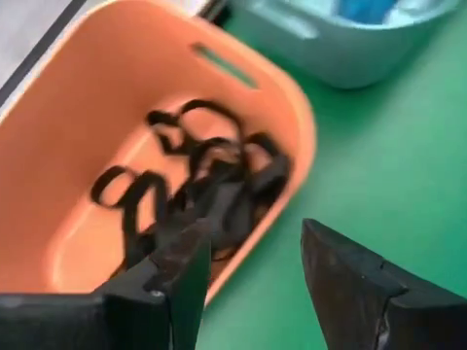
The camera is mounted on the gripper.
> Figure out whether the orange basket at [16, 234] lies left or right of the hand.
left
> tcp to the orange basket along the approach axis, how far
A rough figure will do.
approx. 14 cm
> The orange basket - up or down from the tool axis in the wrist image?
down
